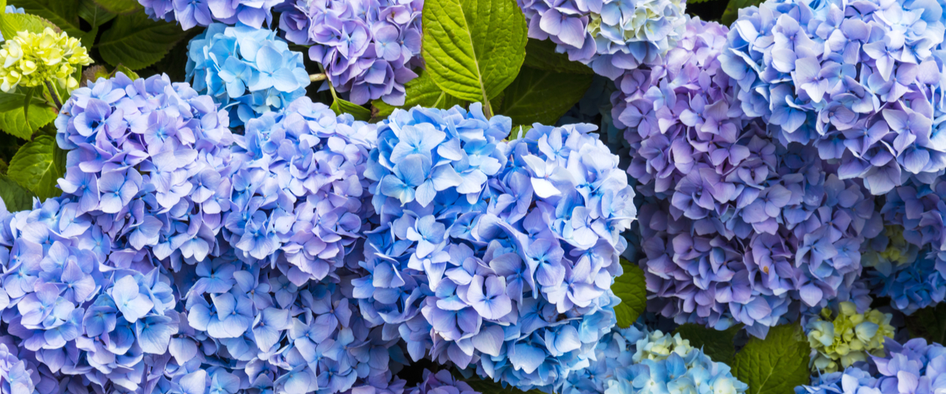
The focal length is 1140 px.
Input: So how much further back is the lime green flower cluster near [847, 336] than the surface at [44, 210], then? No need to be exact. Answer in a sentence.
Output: The gap is 185 millimeters.
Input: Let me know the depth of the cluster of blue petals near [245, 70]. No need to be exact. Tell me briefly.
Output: Approximately 732 millimeters.
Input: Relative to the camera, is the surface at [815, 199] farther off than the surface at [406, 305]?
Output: Yes
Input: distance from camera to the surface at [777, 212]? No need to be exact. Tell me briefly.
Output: 784 millimeters, roughly.
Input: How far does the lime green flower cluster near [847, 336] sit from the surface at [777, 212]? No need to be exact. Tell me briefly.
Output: Roughly 135 millimeters.
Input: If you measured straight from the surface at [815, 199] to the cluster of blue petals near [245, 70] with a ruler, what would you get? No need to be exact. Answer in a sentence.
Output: It's about 395 millimeters.
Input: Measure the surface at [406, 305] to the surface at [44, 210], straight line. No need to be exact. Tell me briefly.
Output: Somewhere around 219 millimeters.
